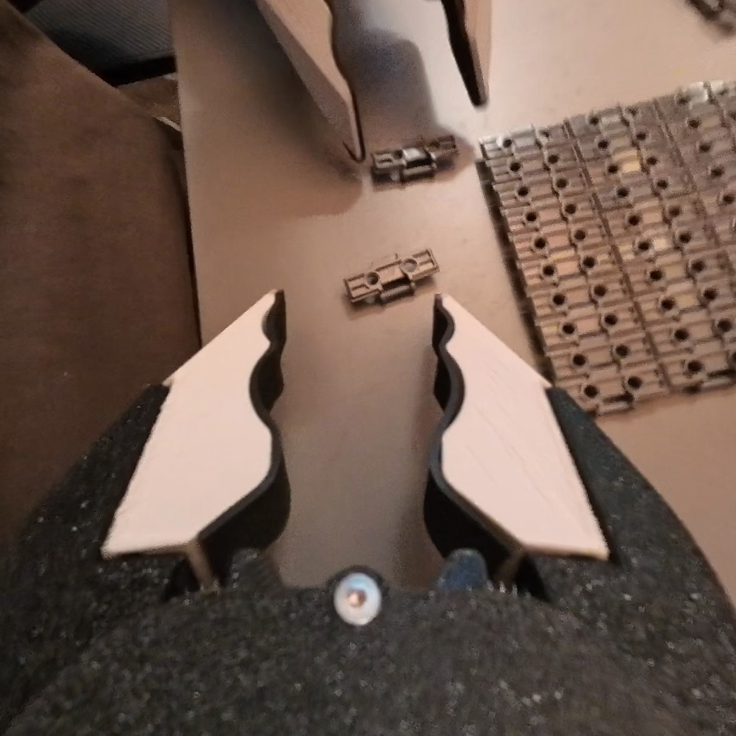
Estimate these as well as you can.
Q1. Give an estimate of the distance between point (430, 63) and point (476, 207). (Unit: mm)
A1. 82 mm

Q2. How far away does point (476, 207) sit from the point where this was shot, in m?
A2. 0.176 m

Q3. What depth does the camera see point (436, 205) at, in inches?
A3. 7.0 in

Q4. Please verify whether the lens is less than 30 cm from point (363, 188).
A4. Yes

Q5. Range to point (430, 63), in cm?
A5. 19.0 cm

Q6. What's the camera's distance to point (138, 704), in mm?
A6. 46 mm

